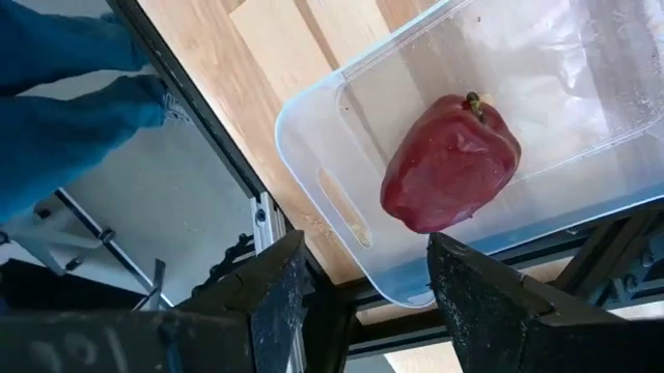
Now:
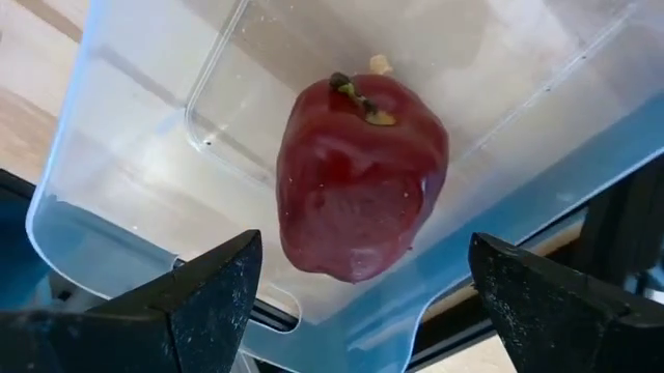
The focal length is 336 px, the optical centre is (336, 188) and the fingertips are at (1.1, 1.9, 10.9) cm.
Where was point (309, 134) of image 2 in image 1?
[451, 118]
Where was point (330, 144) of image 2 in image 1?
[464, 127]
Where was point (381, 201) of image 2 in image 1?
[478, 170]
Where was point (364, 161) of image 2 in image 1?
[480, 143]
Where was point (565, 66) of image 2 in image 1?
[599, 146]
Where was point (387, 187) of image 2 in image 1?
[487, 162]
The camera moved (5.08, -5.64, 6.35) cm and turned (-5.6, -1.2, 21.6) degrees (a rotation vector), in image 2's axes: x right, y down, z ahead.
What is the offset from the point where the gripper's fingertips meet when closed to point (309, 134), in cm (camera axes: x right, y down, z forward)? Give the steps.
In image 1: (451, 118)
Lens distortion: small
With the camera's turn undone = (451, 118) rotated by (5.6, 1.2, -21.6) degrees = (421, 42)
Shift in x = 421 - 309 = 112 px
Pixels from centre = 421 - 336 = 85 px
Depth = (focal length × move right - pixels from centre × move ahead) / shift = (336 × 5.08 - 85 × 6.35) / 112 = (1706.88 - 539.75) / 112 = 1167.13 / 112 = 10.4 cm
Right of the camera = (x - centre x) × depth / focal length = (309 - 336) × 10.4 / 336 = -0.8 cm
Down from the camera = (y - centre y) × depth / focal length = (134 - 188) × 10.4 / 336 = -1.7 cm
From the fingertips = (right, down, depth) - fingertips = (-0.8, -1.7, 10.4) - (1.1, 1.9, 10.9) = (-1.9, -3.6, -0.5) cm
Between the fingers? no
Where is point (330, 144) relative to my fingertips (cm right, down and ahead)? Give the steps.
In image 1: (464, 127)
Lens distortion: small
With the camera's turn undone = (464, 127) rotated by (5.6, 1.2, -21.6) degrees = (437, 46)
Shift in x = 437 - 330 = 107 px
Pixels from centre = 437 - 336 = 101 px
Depth = (focal length × move right - pixels from centre × move ahead) / shift = (336 × 5.08 - 101 × 6.35) / 107 = (1706.88 - 641.35) / 107 = 1065.53 / 107 = 10.0 cm
Right of the camera = (x - centre x) × depth / focal length = (330 - 336) × 10.0 / 336 = -0.2 cm
Down from the camera = (y - centre y) × depth / focal length = (144 - 188) × 10.0 / 336 = -1.3 cm
From the fingertips = (right, down, depth) - fingertips = (-0.2, -1.3, 10.0) - (1.1, 1.9, 10.9) = (-1.3, -3.2, -0.9) cm
Between the fingers? no
